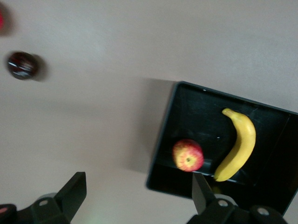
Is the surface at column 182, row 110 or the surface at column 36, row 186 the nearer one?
the surface at column 182, row 110
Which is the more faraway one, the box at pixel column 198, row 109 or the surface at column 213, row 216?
the box at pixel column 198, row 109
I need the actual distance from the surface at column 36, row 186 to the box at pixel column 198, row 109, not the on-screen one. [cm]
49.6 cm
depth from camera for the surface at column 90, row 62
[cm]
41.8 cm
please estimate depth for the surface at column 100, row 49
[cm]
40.9 cm
